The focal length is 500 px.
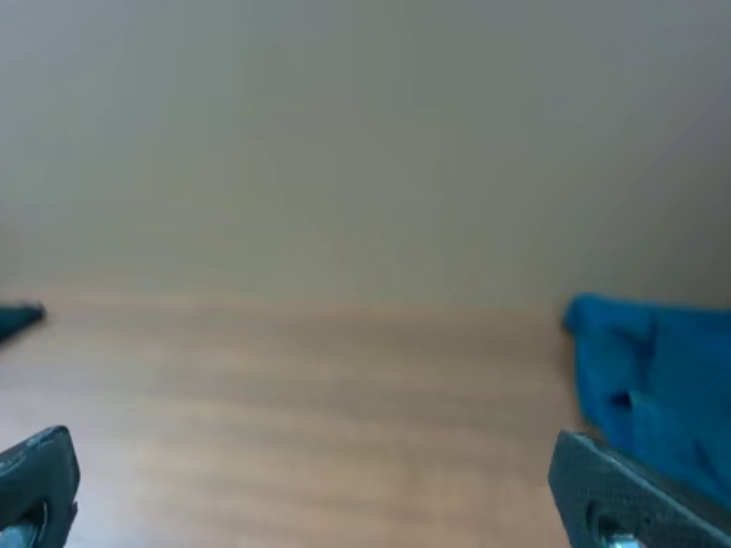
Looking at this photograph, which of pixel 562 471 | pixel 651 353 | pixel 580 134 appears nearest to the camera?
pixel 562 471

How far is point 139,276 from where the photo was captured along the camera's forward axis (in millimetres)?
707

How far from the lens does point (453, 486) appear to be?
37.1 centimetres

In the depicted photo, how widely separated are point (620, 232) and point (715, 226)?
0.092m

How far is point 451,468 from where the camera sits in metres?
0.387

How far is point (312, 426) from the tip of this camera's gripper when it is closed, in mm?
357

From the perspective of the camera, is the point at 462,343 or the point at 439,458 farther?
the point at 462,343

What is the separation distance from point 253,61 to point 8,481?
1.845 feet

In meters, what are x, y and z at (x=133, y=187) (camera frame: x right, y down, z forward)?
(-0.317, -0.117, 0.648)

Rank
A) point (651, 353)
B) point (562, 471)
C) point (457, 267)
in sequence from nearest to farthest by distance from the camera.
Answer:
1. point (562, 471)
2. point (651, 353)
3. point (457, 267)

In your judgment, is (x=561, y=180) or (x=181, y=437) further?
(x=561, y=180)

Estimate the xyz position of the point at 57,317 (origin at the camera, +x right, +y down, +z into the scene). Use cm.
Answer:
(-43.1, 6.1, 65.4)

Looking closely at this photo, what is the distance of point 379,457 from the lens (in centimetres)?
40.0

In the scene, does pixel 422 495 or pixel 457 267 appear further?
pixel 457 267

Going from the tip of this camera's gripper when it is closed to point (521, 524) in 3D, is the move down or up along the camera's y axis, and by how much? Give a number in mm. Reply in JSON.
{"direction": "down", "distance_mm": 134}

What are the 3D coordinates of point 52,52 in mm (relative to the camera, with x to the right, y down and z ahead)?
(-392, -278, 583)

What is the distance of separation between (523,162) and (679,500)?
20.94 inches

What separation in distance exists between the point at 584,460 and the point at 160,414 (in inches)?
17.54

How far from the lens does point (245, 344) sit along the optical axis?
57.0 cm

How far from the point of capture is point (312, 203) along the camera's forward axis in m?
0.619

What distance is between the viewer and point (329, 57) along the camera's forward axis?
54.0cm

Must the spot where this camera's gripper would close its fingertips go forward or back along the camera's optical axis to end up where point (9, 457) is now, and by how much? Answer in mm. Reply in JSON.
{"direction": "back", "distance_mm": 22}

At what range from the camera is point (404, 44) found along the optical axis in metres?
0.525

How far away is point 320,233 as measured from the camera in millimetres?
634

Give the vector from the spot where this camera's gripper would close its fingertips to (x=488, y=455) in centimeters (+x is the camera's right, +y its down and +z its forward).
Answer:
(10.4, 10.9, 30.3)

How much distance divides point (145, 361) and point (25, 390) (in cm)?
12.4

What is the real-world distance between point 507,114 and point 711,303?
12.73 inches
